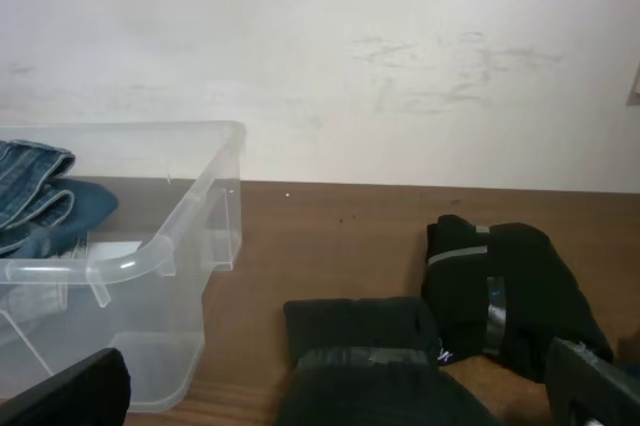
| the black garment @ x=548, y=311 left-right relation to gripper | right |
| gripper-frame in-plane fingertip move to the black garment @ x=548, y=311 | right: 6.6 inches, then down: 4.4 inches |
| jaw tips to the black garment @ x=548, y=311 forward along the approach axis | 6.7 inches |
